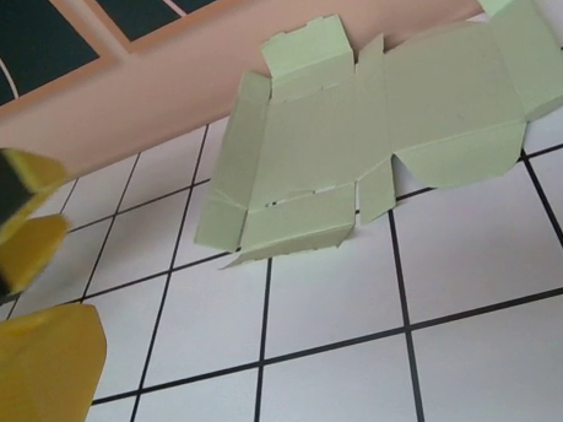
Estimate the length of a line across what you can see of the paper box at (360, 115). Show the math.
Real span ≈ 31.4 cm
Opposite edges: (211, 181), (552, 33)
Span in pixels = √((552 - 211)² + (181 - 33)²) = 372 px
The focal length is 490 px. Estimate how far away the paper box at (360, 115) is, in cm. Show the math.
Depth = focal length × real span / span in pixels = 490 × 31.4 / 372 = 41.4 cm
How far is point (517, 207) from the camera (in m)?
0.310
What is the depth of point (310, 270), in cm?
34.9
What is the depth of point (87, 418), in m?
0.344
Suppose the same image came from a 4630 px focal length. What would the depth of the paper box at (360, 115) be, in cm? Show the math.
Depth = focal length × real span / span in pixels = 4630 × 31.4 / 372 = 390.8 cm
